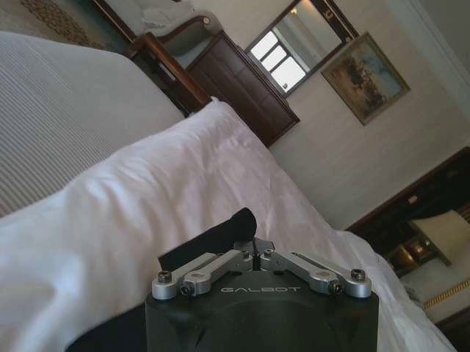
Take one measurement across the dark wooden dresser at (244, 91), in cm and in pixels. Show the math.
True size ≈ 113.7 cm
Edge pixels: (203, 50), (285, 132)
Size in the image = sqrt((285 - 203)^2 + (132 - 50)^2) = 116 px
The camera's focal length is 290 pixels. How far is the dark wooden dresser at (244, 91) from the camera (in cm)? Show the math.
Distance = focal length * true size / size in the image = 290 * 113.7 / 116 = 284.2 cm
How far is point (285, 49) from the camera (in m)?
3.146
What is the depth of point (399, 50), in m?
3.091
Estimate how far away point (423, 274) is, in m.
2.464
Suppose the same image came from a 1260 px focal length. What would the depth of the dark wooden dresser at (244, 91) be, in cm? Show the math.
Distance = focal length * true size / size in the image = 1260 * 113.7 / 116 = 1235.0 cm
